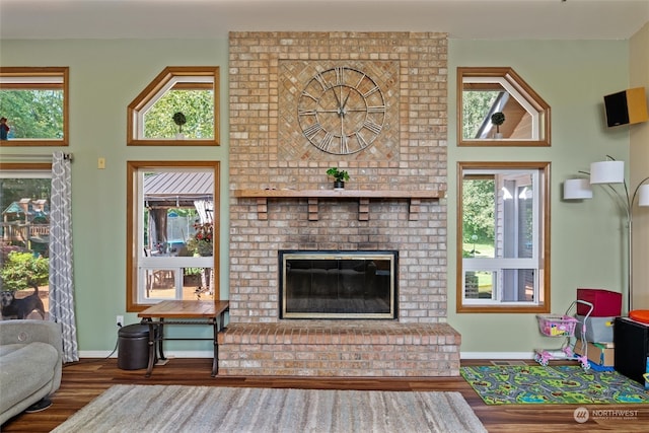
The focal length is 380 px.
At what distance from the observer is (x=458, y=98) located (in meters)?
3.78

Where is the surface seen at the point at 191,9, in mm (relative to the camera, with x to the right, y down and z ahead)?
(-1152, -1787, 3297)

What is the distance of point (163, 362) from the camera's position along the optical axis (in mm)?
3631

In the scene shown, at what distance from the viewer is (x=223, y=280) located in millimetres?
3811

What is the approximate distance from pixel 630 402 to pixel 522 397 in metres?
0.77

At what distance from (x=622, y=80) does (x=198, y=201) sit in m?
4.43

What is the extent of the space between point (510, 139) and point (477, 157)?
417 mm

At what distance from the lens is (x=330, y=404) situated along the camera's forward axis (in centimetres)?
277

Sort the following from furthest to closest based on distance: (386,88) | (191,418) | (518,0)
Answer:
(386,88) → (518,0) → (191,418)

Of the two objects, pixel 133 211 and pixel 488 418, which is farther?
pixel 133 211

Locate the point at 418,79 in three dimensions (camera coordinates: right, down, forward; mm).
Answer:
(907, -1323, 3688)

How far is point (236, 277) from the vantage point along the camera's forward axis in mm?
3686

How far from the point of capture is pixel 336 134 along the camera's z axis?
3721 mm

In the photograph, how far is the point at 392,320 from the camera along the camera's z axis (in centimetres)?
367

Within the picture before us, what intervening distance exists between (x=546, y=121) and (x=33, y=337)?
482cm

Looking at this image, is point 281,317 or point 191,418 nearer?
point 191,418

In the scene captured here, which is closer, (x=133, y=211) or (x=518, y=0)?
(x=518, y=0)

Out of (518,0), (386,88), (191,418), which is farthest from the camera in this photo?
(386,88)

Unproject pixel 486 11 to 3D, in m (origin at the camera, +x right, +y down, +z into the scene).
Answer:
(1.40, -1.78, 3.31)

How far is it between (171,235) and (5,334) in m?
1.54

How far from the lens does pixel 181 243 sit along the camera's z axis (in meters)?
3.95

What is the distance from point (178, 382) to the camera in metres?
3.18

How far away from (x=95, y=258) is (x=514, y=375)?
4080 mm
